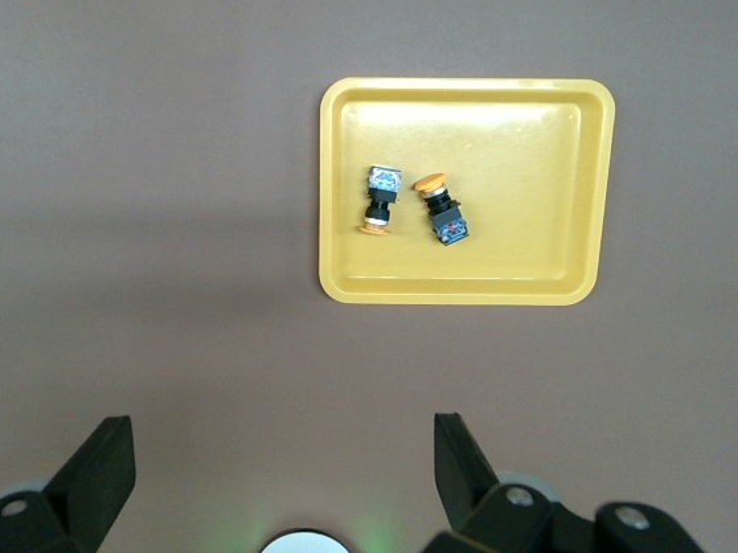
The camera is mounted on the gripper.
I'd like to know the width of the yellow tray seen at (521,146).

335mm

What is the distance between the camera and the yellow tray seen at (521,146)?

612mm

